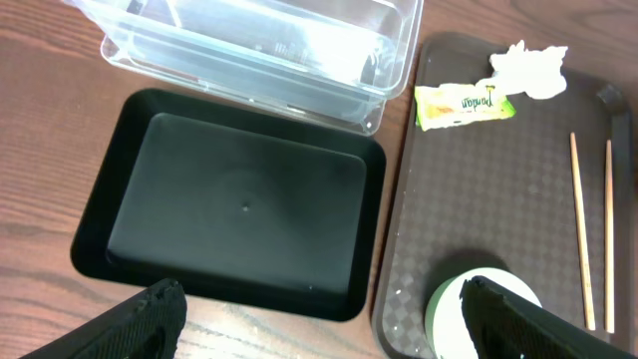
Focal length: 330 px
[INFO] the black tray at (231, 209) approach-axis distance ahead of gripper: 0.223 m
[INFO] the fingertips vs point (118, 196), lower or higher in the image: lower
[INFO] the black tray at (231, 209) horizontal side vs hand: left
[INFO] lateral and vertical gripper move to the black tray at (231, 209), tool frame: 0.095 m left, 0.107 m down
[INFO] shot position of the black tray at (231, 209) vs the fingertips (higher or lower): higher
